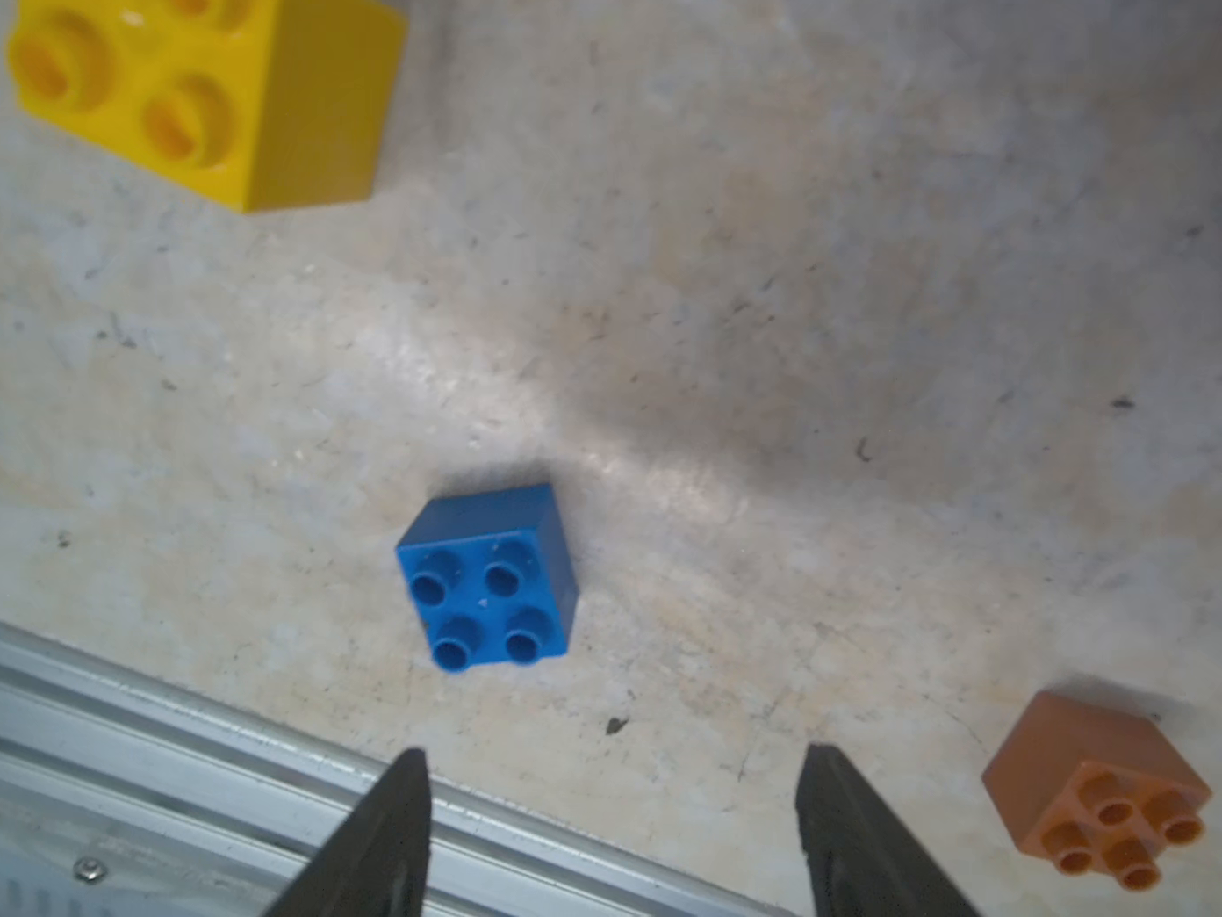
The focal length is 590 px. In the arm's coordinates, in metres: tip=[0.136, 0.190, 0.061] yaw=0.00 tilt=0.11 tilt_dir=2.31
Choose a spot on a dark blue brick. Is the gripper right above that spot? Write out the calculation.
Dark blue brick: at (485, 559)
Spot straight below the gripper: (645, 558)
Gap right in the picture ≈ -0.032 m
Gap up in the picture ≈ 0.013 m
Picture right, in the arm's axes = (cos(yaw), sin(yaw)) = (cos(0.00), sin(0.00)) = (1.000, 0.000)
Picture up, in the arm's axes = (-sin(yaw), cos(yaw)) = (0.000, 1.000)
Move = gap right * picture right + gap up * picture up = -0.032 * (1.000, 0.000) + 0.013 * (0.000, 1.000) = (-0.032, 0.013) m
New position = tip + move = (0.136, 0.190) + (-0.032, 0.013) = (0.104, 0.203) m
Length of the move = sqrt((-0.032)^2 + 0.013^2) = 0.035 m
Lined up (within 0.02 m)? 0.035 >= 0.02, so no
